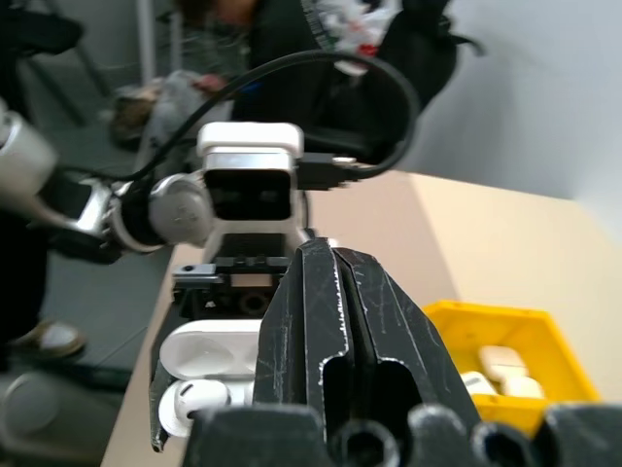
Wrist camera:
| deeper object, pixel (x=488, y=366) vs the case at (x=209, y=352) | pixel (x=488, y=366) |
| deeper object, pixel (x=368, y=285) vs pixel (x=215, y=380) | pixel (x=215, y=380) |
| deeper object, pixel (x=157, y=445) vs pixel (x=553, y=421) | pixel (x=157, y=445) |
